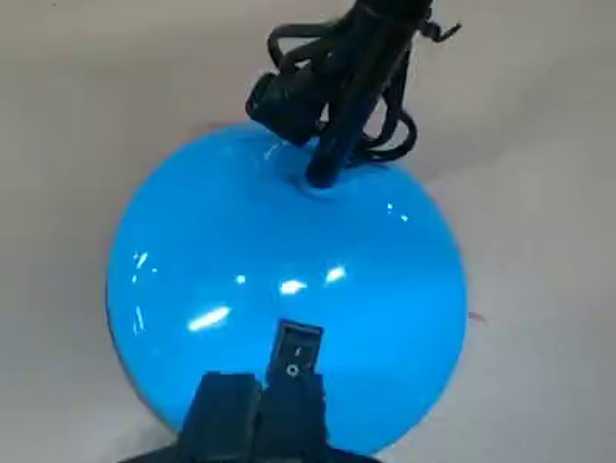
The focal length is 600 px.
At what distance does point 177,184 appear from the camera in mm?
233

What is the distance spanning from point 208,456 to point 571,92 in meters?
0.28

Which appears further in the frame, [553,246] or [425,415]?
[553,246]

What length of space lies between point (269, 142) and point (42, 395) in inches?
4.92

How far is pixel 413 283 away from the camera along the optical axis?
24.0 cm

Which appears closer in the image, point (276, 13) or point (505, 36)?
point (276, 13)

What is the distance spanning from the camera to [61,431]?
0.20 metres

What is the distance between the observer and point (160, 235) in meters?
0.23

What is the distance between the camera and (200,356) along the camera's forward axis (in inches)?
8.35

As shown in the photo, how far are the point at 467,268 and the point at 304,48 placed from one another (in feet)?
0.40

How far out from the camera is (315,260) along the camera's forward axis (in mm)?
238

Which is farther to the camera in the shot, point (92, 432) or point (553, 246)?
point (553, 246)

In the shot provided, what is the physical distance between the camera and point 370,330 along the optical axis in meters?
0.23

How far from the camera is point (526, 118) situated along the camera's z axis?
30.1cm

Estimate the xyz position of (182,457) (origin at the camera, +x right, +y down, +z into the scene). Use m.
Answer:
(-0.023, 0.041, 0.109)

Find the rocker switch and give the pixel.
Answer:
[295, 350]

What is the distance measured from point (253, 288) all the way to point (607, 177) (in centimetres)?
18.8

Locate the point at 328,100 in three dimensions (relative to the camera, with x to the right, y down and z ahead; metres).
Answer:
(0.007, -0.043, 0.197)
